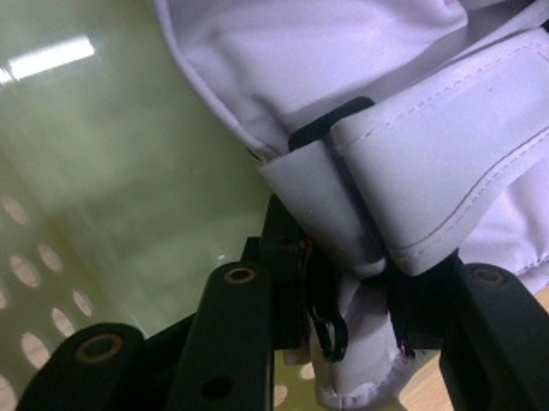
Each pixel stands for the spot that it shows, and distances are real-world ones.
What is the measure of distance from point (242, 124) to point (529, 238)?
74mm

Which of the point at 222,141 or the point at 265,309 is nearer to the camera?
the point at 265,309

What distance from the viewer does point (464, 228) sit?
0.07 m

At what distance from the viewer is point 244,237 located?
0.14m

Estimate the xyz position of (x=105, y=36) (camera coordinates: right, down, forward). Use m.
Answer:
(-0.054, -0.054, 0.125)

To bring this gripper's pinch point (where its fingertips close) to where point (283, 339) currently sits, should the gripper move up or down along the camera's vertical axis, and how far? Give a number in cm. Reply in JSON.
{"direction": "down", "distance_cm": 2.1}

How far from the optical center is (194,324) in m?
0.06

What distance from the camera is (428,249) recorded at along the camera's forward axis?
0.07m

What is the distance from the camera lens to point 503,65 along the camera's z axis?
6.8cm

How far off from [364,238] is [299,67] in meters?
0.03

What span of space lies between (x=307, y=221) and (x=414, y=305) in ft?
0.09

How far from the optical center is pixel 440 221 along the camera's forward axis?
65 mm

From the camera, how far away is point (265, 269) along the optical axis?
0.241 ft

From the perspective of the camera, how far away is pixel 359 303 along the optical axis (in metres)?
0.08

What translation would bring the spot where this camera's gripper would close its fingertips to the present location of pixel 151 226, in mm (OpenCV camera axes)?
(-61, 0, 17)

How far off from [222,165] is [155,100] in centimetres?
3.1

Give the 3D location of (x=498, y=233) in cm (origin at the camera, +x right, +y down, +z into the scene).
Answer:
(5.3, 0.7, 8.4)

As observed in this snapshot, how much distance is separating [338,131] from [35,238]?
0.10 meters

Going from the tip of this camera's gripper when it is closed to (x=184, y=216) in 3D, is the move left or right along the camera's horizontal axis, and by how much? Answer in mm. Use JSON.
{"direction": "left", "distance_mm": 50}

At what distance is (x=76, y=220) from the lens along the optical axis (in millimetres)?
123

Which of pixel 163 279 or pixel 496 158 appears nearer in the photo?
pixel 496 158

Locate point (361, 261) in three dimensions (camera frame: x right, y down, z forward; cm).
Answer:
(1.8, 1.1, 7.4)

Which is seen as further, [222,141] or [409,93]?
[222,141]

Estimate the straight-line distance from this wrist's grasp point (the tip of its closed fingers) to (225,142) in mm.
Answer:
53
